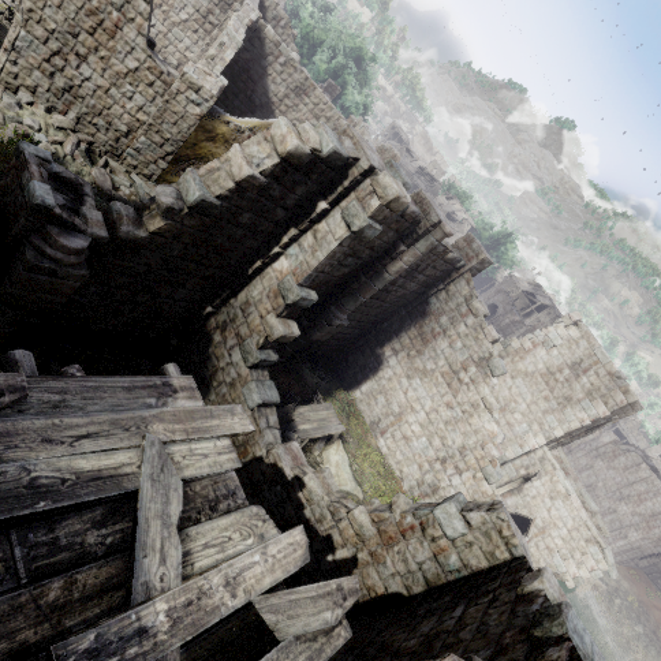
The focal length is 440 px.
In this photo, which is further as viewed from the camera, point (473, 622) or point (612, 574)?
point (612, 574)

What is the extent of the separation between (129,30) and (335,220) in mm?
10444

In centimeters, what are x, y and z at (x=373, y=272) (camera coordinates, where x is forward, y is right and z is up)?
(1465, 147, 189)

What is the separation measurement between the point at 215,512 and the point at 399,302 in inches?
608

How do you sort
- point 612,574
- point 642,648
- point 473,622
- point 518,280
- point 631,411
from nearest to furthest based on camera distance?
point 473,622 → point 612,574 → point 631,411 → point 642,648 → point 518,280

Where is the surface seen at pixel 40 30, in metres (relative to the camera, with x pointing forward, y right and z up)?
(14.92, -9.13, 9.42)

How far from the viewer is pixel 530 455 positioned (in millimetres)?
20981

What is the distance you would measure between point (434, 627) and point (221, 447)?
4.66 metres

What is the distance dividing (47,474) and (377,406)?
17218mm

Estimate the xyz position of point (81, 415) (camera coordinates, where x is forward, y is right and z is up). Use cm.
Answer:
(372, -207, -73)

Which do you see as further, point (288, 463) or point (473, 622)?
point (288, 463)

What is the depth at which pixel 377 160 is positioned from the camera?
10760 mm

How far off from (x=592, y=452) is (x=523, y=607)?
47342 millimetres

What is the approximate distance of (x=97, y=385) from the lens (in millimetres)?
4053

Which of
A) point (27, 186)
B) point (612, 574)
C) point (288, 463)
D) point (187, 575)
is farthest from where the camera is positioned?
point (612, 574)

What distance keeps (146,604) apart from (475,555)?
697 centimetres

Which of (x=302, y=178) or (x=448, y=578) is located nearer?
(x=448, y=578)

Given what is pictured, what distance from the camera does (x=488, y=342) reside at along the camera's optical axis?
17287 millimetres

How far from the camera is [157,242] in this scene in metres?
9.68

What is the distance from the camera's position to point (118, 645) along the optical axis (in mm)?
2764

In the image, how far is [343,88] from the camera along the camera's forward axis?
55.1m

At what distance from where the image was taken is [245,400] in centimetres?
1160

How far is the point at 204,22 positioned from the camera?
75.3ft
